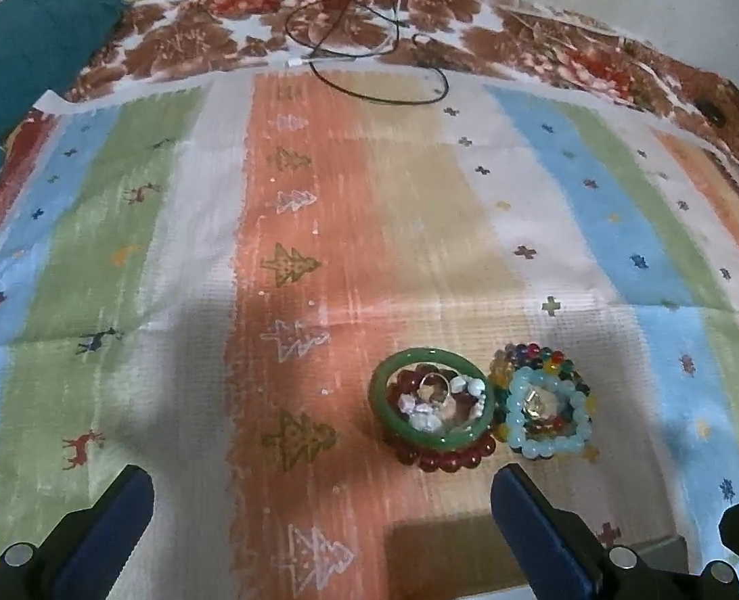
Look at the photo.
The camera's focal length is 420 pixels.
Report the depth value at the spot at column 206, row 140. Use centimeters.
39.4 centimetres.
Verify: the spot at column 288, row 223 has smaller depth from the camera than the spot at column 254, row 503. Answer yes or no.
No.
Along the viewing direction, how far away is the spot at column 469, row 494? Use centimeters.
21.7 centimetres.
distance from camera to the spot at column 21, row 399? Use centimeters.
21.2 centimetres.
